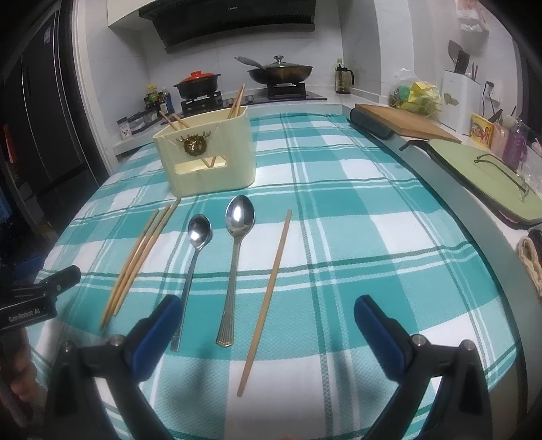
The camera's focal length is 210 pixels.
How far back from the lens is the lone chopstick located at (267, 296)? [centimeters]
20.0
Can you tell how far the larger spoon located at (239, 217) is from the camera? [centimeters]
27.0
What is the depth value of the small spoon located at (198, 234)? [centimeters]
26.0
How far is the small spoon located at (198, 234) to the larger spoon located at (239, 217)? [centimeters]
5.8
